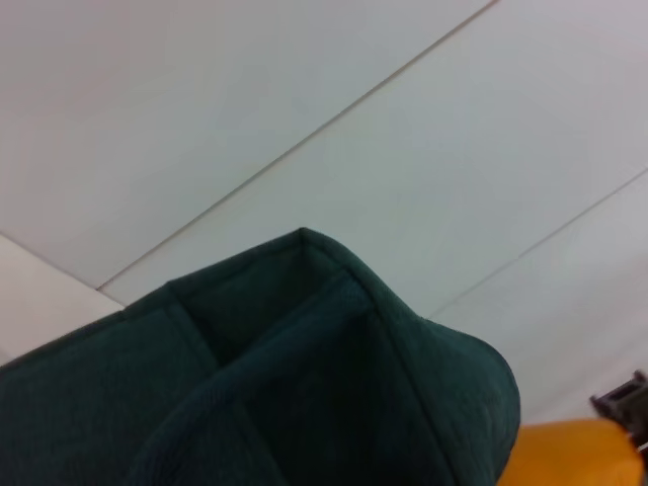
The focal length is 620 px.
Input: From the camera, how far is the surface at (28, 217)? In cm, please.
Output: 42.2
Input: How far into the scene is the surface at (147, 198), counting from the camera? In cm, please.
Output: 44.9
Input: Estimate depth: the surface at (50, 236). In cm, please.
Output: 44.0
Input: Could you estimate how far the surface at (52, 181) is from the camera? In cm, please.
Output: 40.9
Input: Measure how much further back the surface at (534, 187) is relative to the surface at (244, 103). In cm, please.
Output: 22.6
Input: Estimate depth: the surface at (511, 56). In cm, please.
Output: 49.7
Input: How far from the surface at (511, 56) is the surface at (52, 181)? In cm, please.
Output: 35.8
